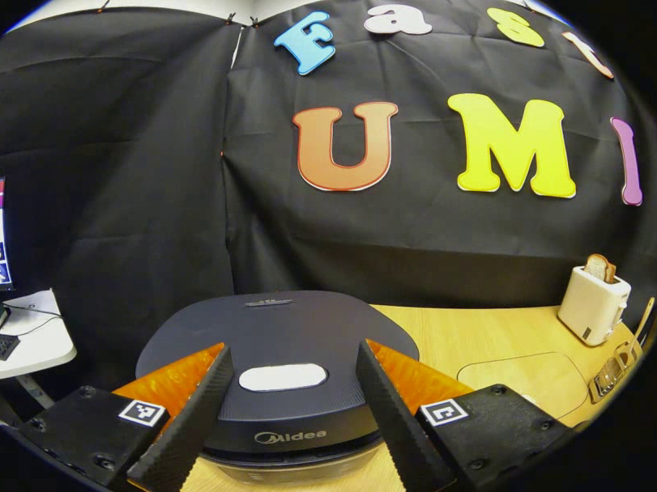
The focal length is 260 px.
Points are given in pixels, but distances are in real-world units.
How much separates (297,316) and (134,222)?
2.359 feet

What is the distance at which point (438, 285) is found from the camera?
24.65 inches

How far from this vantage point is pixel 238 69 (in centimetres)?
73.0

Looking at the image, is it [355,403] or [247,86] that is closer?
[355,403]

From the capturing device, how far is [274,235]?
0.793 m

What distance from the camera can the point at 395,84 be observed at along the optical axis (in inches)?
22.34

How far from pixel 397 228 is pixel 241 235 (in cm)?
51.8

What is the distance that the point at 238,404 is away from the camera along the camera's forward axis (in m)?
0.110

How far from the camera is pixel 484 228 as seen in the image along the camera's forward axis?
54.0 cm

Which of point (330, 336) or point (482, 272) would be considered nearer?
point (330, 336)

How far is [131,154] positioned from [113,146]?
7.3 centimetres

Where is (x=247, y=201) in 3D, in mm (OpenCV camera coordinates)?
(-267, -170, 810)

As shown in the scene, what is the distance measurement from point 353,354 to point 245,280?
761 millimetres

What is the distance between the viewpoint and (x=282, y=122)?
0.732m

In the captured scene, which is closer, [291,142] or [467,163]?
[467,163]

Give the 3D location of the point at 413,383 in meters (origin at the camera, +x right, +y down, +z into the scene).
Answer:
(0.042, 0.073, 0.100)

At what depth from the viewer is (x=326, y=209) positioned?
0.696 metres

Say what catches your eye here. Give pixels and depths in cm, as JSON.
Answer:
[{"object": "rice cooker", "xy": [279, 328], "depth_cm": 20.6}, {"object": "pale button", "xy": [283, 377], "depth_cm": 13.9}]
